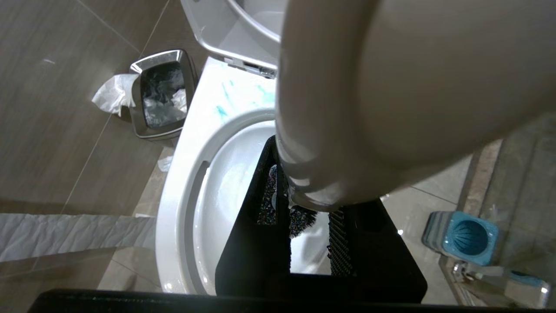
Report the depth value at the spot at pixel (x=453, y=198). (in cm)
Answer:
Approximately 79.1 centimetres.
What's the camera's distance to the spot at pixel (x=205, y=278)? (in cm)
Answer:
Approximately 52.9 centimetres.
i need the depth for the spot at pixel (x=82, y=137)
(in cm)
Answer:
Approximately 68.2 centimetres.
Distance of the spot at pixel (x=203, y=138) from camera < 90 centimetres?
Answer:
Yes.
